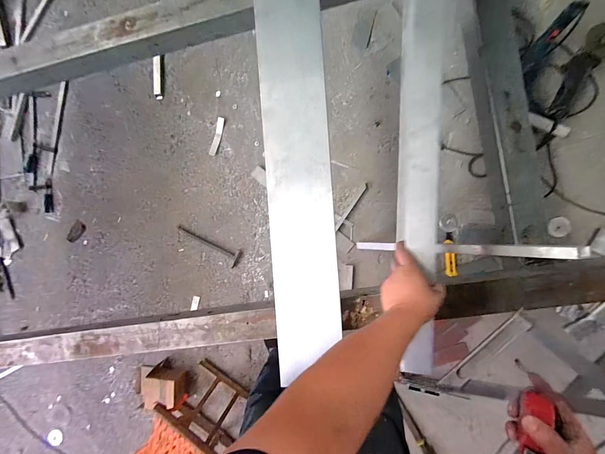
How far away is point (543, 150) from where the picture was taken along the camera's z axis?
919 mm

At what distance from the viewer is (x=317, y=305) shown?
2.044ft

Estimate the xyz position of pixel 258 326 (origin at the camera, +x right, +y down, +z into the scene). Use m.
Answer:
(-0.112, 0.255, 0.698)

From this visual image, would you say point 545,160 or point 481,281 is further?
point 545,160

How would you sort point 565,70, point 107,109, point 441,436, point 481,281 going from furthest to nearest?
1. point 107,109
2. point 441,436
3. point 565,70
4. point 481,281

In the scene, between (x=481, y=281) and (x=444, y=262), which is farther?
(x=444, y=262)

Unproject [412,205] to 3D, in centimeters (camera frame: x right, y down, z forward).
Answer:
(20.1, -4.0, 49.7)

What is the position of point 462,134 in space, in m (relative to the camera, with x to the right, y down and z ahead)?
(0.593, -0.343, 1.006)

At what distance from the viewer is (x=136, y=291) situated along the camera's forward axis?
1.25 metres

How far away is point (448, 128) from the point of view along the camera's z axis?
3.342ft

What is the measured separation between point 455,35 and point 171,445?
1.71m

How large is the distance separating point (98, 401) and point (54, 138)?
128.9cm

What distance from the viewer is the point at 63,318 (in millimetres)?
1337

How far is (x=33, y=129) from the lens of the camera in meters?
1.36

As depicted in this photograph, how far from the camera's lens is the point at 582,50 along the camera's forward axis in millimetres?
912

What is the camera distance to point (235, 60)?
3.671 feet

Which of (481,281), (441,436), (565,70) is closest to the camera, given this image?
(481,281)

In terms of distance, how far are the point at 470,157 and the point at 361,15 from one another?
0.69m

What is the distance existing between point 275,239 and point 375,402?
0.38m

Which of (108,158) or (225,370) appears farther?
(108,158)

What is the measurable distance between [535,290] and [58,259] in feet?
6.03

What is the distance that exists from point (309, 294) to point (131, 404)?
125.0 cm

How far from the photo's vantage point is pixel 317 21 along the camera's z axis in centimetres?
59.3
